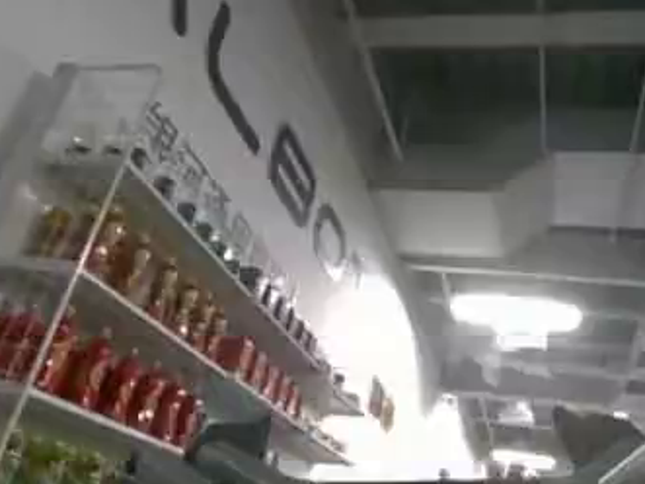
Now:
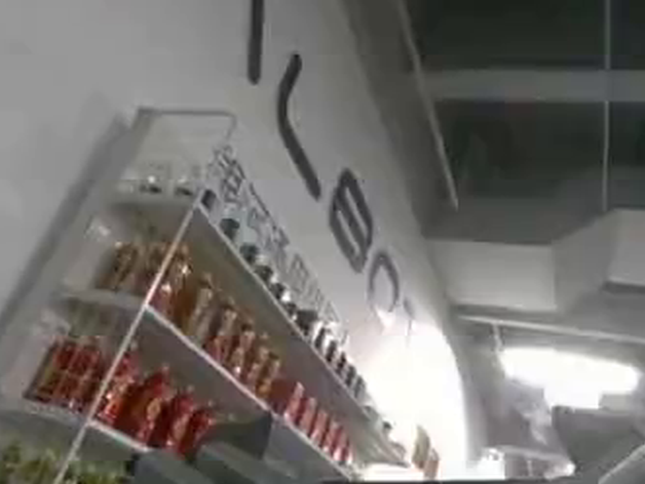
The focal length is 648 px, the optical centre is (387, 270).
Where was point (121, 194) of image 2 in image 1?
[46, 155]
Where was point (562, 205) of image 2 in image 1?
[502, 151]
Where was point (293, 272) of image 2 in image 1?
[235, 229]
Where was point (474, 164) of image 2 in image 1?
[414, 113]
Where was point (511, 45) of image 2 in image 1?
out of view
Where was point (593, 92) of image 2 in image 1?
[528, 36]
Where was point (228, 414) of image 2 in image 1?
[177, 376]
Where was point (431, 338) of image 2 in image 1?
[380, 289]
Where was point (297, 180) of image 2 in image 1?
[233, 135]
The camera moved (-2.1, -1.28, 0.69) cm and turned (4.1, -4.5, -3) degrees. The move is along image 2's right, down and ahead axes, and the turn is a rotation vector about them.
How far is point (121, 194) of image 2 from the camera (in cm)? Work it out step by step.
In image 1: (46, 155)
Lens distortion: small
With the camera's turn undone = (46, 155) rotated by (-4.1, 4.5, 3) degrees = (117, 190)
Disparity in x = 117 - 121 = -4 px, too small to triangulate
Estimated depth ≈ 180.0 cm
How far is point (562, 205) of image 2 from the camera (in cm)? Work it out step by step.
In image 1: (502, 151)
Lens distortion: small
With the camera's turn undone = (502, 151) rotated by (-4.1, 4.5, 3) degrees = (559, 204)
Disparity in x = 559 - 562 = -3 px, too small to triangulate
Estimated depth ≈ 507.9 cm
